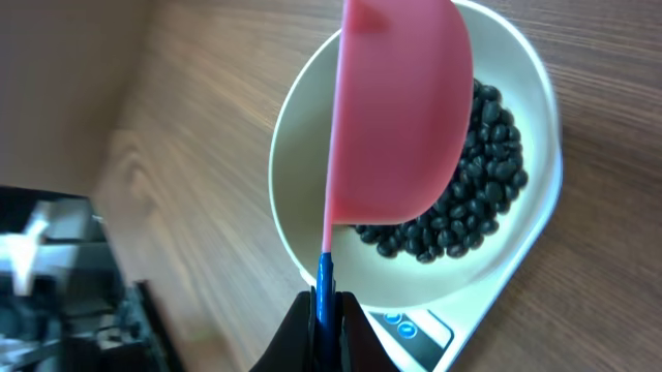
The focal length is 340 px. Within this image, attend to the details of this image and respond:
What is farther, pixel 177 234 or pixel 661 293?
pixel 177 234

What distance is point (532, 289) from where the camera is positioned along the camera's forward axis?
0.698 feet

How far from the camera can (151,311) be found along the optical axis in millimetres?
539

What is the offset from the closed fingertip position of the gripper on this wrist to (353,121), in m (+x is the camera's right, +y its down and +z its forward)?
(0.007, -0.052, -0.007)

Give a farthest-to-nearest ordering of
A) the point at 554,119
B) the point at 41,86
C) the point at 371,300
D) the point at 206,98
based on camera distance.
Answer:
1. the point at 41,86
2. the point at 206,98
3. the point at 371,300
4. the point at 554,119

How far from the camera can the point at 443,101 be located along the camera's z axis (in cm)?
9.3

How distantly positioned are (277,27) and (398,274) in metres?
0.349

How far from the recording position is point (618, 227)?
0.190m

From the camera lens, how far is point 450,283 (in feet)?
0.549

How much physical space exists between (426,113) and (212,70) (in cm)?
49.6

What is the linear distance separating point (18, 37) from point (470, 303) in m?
0.860

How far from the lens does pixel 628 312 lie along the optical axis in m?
0.183

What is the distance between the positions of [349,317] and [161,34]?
76.2 cm

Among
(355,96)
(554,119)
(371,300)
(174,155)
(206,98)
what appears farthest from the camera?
(174,155)

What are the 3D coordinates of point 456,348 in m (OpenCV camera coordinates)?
(0.085, 0.108, 0.219)

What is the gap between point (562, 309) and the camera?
20.2cm

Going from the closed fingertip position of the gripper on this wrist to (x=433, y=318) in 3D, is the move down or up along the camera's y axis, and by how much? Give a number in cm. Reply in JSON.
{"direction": "down", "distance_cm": 5.7}

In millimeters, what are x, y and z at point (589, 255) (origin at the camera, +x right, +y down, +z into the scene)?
(155, 42, 197)

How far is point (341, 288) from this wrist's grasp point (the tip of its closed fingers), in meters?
0.098

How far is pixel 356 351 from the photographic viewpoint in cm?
6.1

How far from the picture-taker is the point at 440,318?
0.227 metres

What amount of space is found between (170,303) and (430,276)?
46.1 cm

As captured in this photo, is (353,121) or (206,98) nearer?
(353,121)

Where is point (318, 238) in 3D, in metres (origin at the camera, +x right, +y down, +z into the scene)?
(-0.006, 0.036, 0.229)

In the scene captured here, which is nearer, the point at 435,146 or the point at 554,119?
the point at 435,146

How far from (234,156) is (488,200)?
33.8 cm

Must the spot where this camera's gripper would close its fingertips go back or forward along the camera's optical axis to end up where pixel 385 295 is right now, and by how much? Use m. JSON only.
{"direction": "forward", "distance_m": 0.085}
